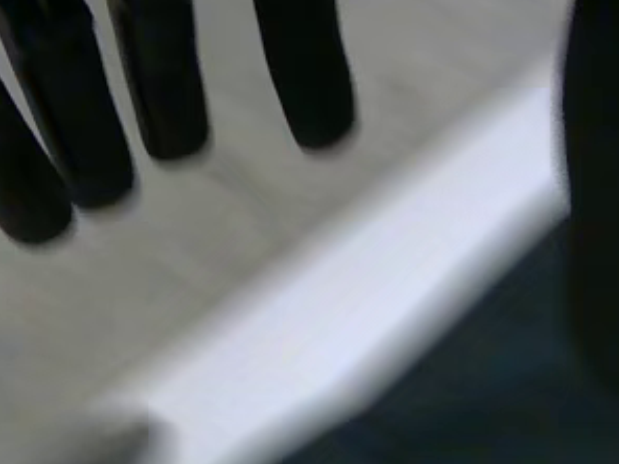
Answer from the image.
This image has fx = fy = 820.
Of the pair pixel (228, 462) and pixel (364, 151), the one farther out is pixel (364, 151).
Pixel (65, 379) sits 67.1cm from the camera.
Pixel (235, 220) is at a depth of 73.6cm.
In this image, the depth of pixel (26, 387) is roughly 65.6cm.
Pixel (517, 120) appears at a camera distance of 78.4cm.
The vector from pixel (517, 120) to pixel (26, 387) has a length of 49.9cm.
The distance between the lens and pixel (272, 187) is 74.9cm.
